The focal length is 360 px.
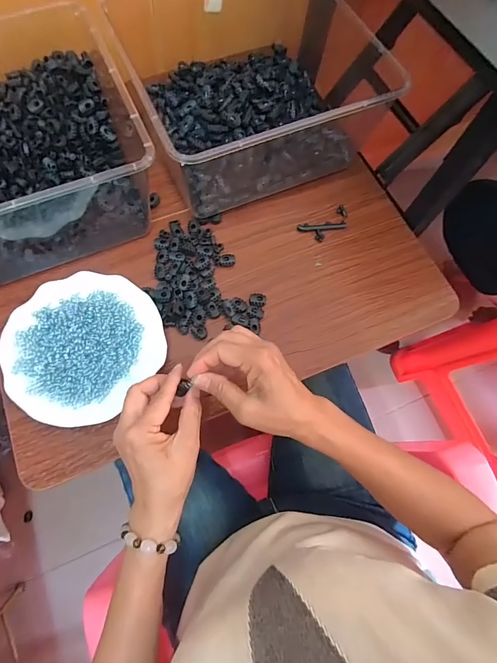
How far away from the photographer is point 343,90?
590mm

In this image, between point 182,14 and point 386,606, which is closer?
point 386,606

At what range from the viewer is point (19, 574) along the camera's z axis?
0.79 m

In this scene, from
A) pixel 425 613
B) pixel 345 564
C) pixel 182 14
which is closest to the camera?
pixel 425 613

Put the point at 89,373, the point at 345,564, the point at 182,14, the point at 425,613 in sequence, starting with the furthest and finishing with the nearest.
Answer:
the point at 182,14, the point at 89,373, the point at 345,564, the point at 425,613

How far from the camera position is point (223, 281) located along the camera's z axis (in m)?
0.48

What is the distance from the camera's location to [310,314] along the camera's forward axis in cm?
47.6

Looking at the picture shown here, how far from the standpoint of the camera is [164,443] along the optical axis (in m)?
0.33

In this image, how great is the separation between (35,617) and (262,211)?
90.7cm

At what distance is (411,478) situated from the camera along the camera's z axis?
36.9 centimetres

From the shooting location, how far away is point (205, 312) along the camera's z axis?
1.488ft

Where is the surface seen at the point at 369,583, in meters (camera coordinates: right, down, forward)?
(0.082, 0.172, 0.259)

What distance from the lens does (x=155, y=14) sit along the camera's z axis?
512 millimetres

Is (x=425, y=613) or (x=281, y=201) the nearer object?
(x=425, y=613)

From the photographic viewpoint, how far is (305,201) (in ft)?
1.77

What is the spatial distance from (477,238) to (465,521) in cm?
56.4

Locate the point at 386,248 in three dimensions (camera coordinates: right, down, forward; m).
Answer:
(0.192, -0.117, 0.522)

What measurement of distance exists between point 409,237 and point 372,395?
22.98 inches

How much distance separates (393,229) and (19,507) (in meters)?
0.94

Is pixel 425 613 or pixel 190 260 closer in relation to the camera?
pixel 425 613

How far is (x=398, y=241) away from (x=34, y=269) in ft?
1.63

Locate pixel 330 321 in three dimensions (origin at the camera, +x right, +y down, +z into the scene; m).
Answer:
(0.103, -0.013, 0.474)

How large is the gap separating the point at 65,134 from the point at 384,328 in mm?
492
